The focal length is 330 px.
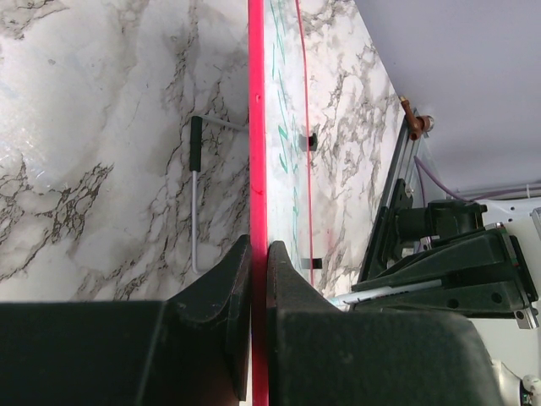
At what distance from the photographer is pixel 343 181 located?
20.26 inches

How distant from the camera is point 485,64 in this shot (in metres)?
0.64

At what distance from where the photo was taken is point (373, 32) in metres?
0.66

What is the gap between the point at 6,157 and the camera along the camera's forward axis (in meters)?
0.21

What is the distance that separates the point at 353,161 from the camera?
546mm

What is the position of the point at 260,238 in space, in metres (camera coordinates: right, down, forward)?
(-0.005, 0.012, 0.125)

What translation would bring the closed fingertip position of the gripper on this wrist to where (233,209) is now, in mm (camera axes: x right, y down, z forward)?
(-34, -16, 196)

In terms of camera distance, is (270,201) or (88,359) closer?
(88,359)

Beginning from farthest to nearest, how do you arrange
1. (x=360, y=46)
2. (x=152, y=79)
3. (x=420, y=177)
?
(x=420, y=177) > (x=360, y=46) > (x=152, y=79)

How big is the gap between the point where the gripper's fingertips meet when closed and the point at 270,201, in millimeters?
25

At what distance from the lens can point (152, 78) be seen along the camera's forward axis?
0.951 feet

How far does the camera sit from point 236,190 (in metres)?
0.35

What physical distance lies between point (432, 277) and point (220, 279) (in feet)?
0.77

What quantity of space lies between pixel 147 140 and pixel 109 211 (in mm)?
69

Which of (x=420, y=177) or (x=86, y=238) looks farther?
(x=420, y=177)

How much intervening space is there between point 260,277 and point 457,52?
2.404 feet

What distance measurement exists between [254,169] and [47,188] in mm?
174

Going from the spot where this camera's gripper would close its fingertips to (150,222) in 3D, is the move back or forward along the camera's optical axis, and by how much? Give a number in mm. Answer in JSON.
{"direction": "forward", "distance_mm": 127}

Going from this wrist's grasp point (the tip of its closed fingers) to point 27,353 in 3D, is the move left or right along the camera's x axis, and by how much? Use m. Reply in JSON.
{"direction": "left", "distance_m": 0.017}

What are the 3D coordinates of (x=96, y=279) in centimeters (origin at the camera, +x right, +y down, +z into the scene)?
(-12.9, 5.3, 24.1)

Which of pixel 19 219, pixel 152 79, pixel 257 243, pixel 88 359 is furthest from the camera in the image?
pixel 152 79

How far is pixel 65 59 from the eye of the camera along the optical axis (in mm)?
239

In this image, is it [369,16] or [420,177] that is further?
[420,177]

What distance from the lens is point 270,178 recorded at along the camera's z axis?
0.14 metres

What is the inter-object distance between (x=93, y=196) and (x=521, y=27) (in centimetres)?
73.0

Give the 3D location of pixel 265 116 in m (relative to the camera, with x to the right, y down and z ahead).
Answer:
(-0.003, -0.037, 0.134)

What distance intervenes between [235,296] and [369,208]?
520 millimetres
